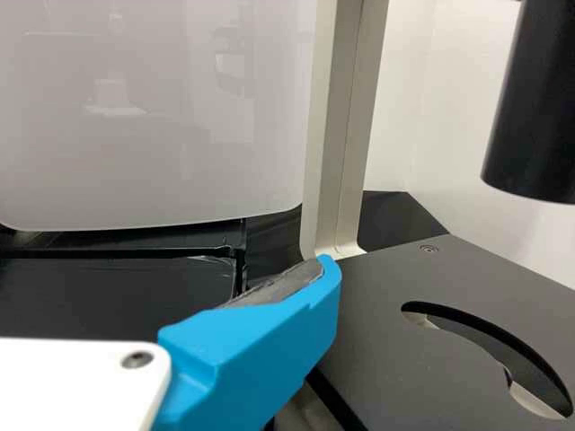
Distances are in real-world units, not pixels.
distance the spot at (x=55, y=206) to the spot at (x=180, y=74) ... 169 mm
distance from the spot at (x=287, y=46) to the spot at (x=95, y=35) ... 154 mm
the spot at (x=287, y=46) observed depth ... 351 mm
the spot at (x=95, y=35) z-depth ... 321 mm
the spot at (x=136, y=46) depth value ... 329 mm
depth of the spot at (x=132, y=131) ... 359 mm
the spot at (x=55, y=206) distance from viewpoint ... 377 mm
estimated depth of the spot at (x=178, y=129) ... 365 mm
